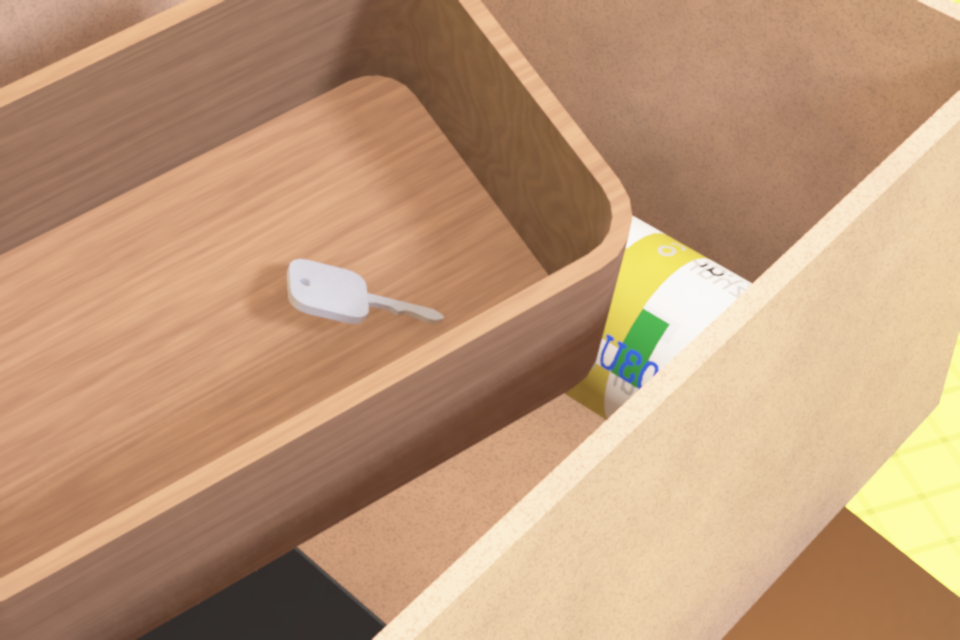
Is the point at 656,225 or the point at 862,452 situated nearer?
the point at 862,452

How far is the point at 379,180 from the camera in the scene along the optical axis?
2.213 feet

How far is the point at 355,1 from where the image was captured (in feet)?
2.141

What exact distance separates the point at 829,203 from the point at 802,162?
0.018 metres

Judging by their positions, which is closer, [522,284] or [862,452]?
[522,284]

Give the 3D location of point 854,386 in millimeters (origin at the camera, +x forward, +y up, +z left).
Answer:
(663, -21, -121)

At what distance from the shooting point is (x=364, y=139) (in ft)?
2.235

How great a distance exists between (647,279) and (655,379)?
0.558 ft

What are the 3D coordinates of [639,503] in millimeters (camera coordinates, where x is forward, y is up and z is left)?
(556, -50, -43)

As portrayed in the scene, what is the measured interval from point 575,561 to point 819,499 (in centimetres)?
18.1

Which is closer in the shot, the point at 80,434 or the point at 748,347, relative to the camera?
the point at 748,347

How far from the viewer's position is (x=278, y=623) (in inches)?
26.52

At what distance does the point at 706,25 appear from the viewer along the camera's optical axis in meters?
0.722

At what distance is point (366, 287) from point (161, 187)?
0.249 feet

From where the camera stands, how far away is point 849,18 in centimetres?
67.6

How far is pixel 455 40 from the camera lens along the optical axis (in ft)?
2.080

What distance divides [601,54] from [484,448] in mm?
154

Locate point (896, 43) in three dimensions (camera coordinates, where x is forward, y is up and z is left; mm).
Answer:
(669, 90, -136)

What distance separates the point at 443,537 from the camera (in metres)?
0.710

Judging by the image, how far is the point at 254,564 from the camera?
1.996ft

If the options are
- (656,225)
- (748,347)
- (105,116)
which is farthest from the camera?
(656,225)

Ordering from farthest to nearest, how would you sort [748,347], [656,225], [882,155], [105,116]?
1. [656,225]
2. [882,155]
3. [105,116]
4. [748,347]

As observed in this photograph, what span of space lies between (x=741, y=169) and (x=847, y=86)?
68 mm
